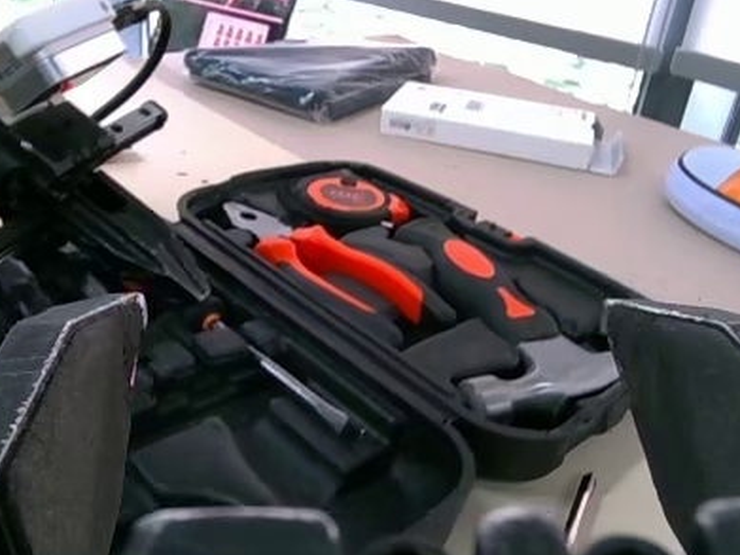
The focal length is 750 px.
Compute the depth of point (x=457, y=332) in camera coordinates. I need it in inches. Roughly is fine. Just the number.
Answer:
13
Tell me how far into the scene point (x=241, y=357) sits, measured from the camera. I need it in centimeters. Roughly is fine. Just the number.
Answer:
30
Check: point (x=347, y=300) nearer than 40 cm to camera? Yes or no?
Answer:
yes
